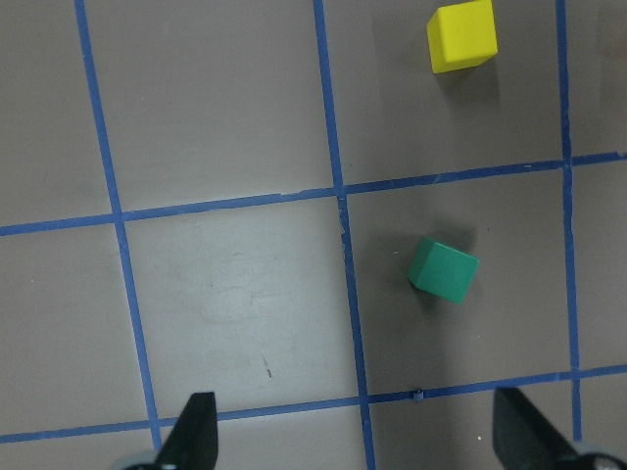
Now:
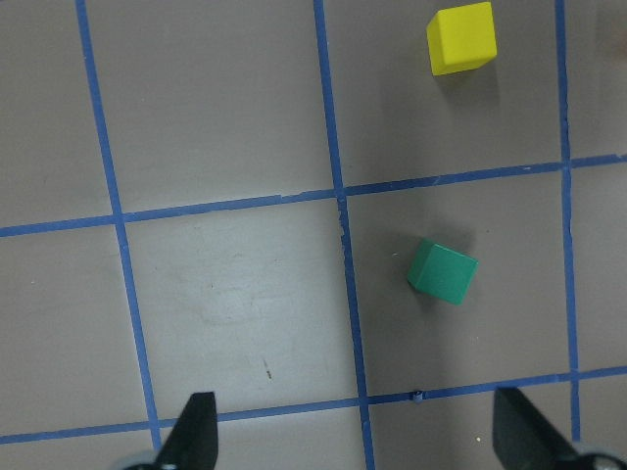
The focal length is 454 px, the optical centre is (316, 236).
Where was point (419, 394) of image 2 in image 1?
[420, 392]
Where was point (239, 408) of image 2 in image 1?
[239, 407]
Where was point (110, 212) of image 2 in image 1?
[109, 211]
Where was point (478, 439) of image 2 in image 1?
[479, 438]
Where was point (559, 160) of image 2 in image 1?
[560, 157]
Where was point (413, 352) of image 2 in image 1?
[414, 350]
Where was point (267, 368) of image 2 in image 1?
[268, 367]
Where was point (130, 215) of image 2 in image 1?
[130, 214]
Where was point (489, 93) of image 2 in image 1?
[489, 91]
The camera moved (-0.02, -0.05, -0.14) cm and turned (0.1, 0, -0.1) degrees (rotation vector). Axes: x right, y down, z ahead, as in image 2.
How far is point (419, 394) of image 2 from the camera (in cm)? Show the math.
In image 1: (420, 392)
Lens distortion: small
With the camera's turn undone = (420, 392) rotated by (-0.1, 0, 0.1) degrees = (420, 393)
Shift in x = 420 - 419 = 1 px, too small to triangulate
Depth ≈ 51.5 cm
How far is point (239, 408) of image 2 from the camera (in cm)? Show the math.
In image 1: (239, 407)
Lens distortion: small
With the camera's turn undone = (239, 407) rotated by (-0.1, 0, 0.1) degrees = (239, 408)
Shift in x = 239 - 239 = 0 px, too small to triangulate
Depth ≈ 51.8 cm
